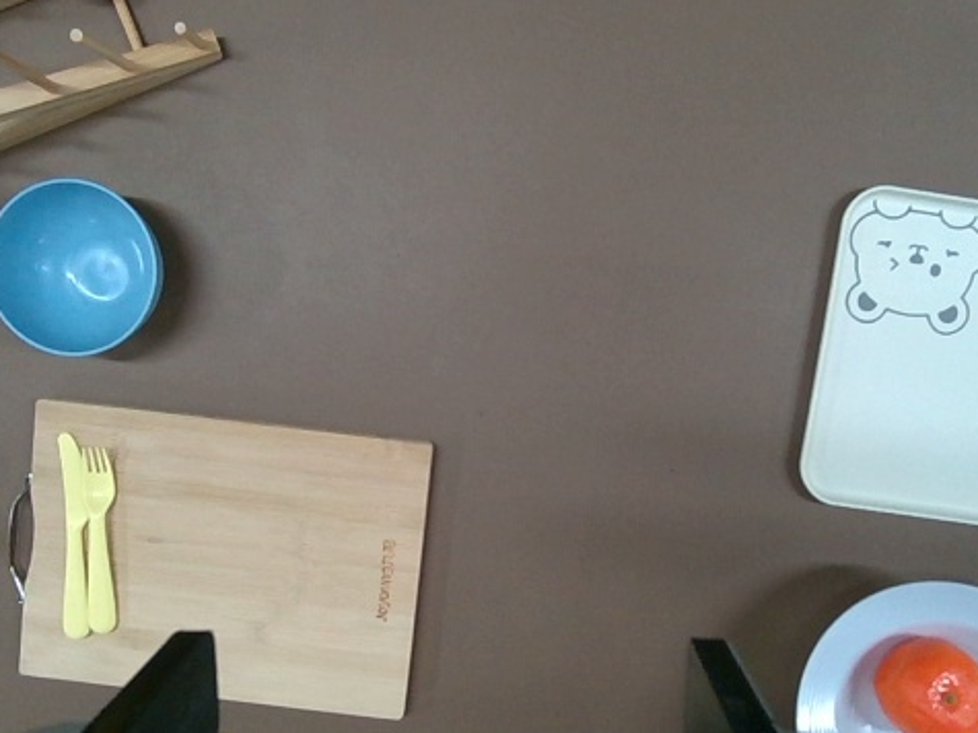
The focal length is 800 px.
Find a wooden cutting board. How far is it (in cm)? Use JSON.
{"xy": [274, 538], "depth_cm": 66.3}
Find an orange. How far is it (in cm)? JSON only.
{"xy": [933, 690], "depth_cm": 62.5}
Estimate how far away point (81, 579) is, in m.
0.66
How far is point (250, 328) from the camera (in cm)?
66.1
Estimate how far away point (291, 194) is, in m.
0.65
